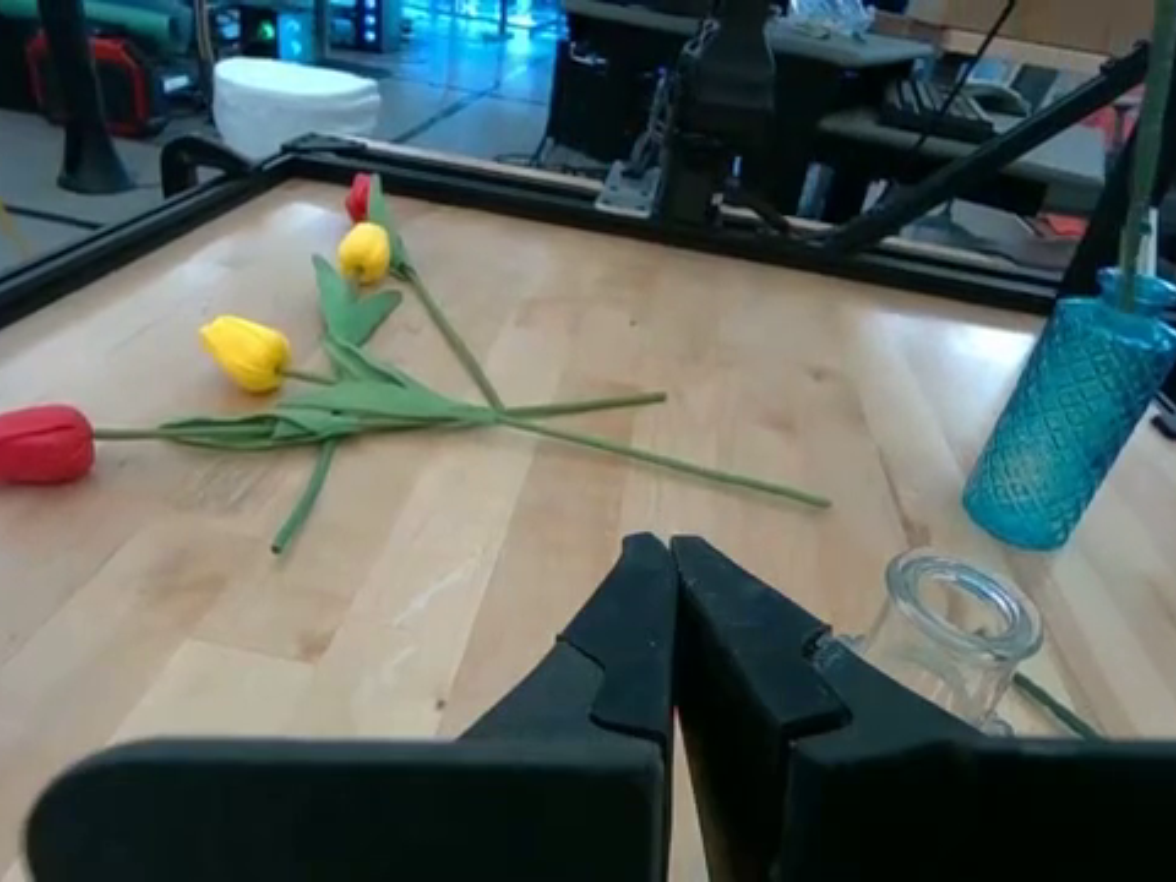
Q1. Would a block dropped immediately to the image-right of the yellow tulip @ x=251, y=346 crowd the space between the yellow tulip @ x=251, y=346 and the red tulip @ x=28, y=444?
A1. no

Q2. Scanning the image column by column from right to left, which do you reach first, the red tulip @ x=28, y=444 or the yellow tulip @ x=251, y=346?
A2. the yellow tulip

